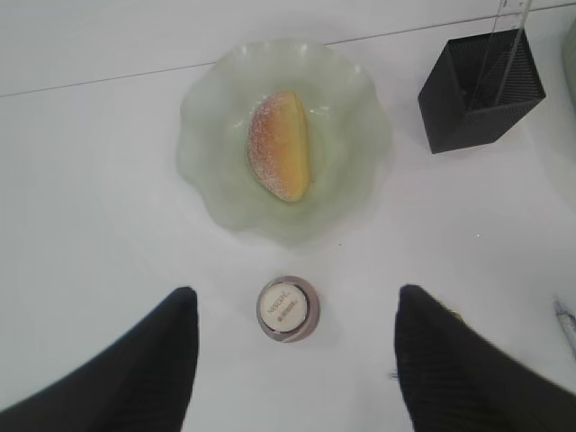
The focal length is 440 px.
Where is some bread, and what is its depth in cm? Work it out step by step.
Position in the image: (279, 157)
Edge pixels: (275, 93), (281, 199)
Span in the image = √((281 - 275)² + (199 - 93)²) = 106 px
Real span ≈ 11.1 cm
Distance = focal length · real span / span in the image = 440 · 11.1 / 106 = 46.1 cm
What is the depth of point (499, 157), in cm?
49.3
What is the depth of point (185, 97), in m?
0.466
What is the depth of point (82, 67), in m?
0.544
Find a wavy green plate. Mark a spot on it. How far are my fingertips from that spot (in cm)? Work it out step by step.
Where the fingertips would meet: at (297, 318), depth ≈ 12.0 cm
Wavy green plate: at (348, 128), depth ≈ 48.8 cm
Ahead = object depth - fingertip depth = 48.8 - 12.0 = 36.8 cm
Right of the fingertips ≈ 6.4 cm
Down from the fingertips ≈ -11.3 cm
Straight-line distance = √(ahead² + right² + down²) = √(36.8² + 6.4² + (-11.3)²) = 39.0 cm
